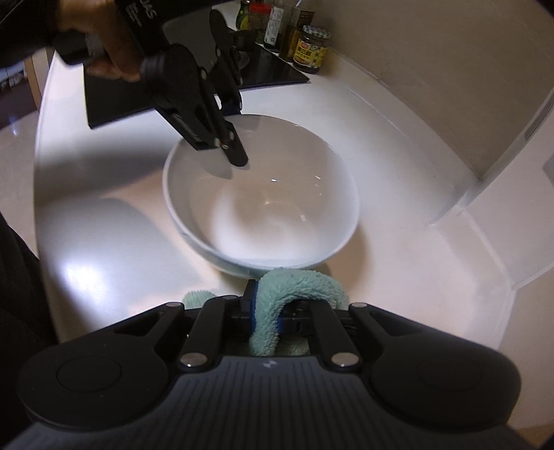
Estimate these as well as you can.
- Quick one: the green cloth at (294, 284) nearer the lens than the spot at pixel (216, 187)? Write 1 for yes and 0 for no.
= 1
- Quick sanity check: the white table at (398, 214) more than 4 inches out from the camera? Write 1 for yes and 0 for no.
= 1
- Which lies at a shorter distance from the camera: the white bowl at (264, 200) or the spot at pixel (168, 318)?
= spot at pixel (168, 318)
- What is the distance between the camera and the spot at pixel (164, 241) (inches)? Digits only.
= 6.6
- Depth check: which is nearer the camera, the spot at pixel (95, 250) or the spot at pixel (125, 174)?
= spot at pixel (95, 250)
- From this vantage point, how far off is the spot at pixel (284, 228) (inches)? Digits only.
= 7.7
